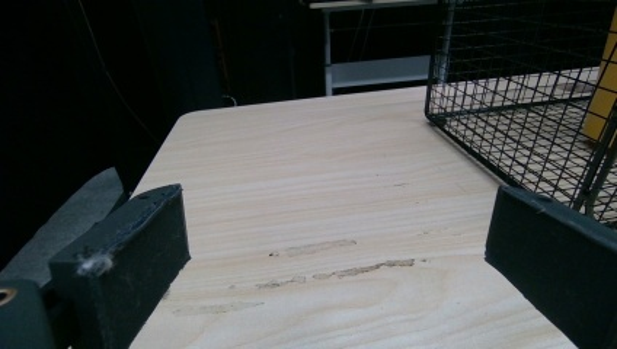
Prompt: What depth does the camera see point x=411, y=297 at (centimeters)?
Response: 17.2 cm

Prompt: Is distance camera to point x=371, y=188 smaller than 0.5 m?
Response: yes

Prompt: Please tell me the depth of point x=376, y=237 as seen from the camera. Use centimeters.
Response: 21.7 cm

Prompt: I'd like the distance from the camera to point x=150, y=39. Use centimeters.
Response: 121.7 cm

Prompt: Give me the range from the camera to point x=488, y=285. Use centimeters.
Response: 17.4 cm

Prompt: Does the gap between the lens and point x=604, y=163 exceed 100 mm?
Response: yes

